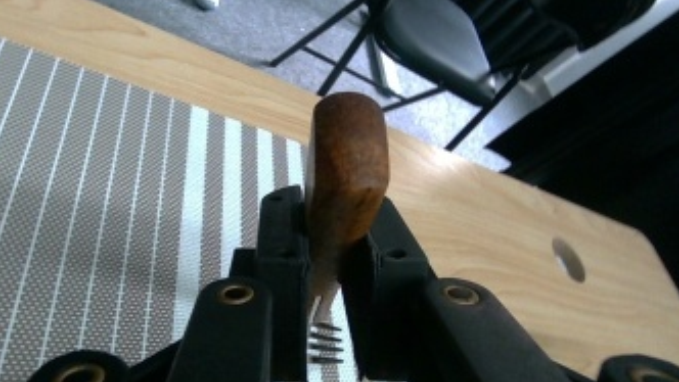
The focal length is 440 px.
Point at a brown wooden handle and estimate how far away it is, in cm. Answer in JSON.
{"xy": [348, 154], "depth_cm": 7.4}
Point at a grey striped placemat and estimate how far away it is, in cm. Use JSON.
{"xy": [56, 191], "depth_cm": 20.0}
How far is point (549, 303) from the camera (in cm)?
37.8
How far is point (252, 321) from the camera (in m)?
0.066
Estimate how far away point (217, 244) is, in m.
0.231
